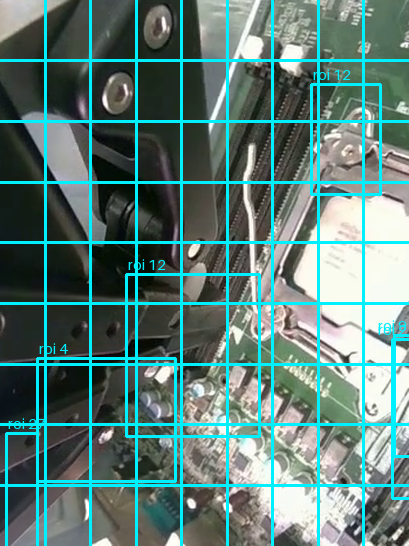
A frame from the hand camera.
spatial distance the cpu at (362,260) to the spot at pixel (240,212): 64 millimetres
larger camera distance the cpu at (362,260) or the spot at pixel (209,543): The spot at pixel (209,543)
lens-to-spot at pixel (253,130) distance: 211 millimetres
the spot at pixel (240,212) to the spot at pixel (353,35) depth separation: 30 millimetres
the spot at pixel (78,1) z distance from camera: 68 millimetres
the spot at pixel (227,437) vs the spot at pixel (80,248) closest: The spot at pixel (80,248)
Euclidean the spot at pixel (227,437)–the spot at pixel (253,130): 143 millimetres
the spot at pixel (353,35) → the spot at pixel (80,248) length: 157 millimetres
